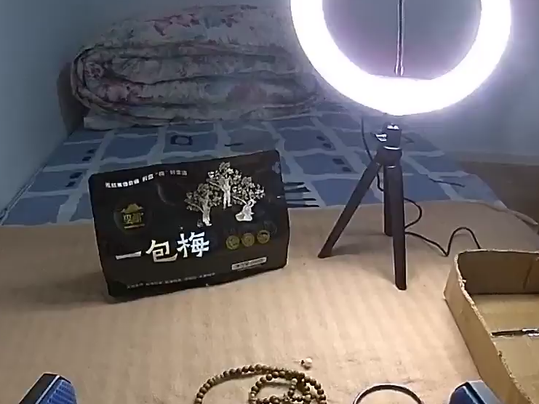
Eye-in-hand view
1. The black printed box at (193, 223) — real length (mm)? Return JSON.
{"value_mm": 234}
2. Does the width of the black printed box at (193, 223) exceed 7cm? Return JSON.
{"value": true}
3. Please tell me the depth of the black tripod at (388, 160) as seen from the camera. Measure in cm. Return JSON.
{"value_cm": 53.6}
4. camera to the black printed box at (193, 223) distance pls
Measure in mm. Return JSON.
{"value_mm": 529}
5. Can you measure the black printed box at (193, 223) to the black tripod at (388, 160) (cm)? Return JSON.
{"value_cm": 25.1}
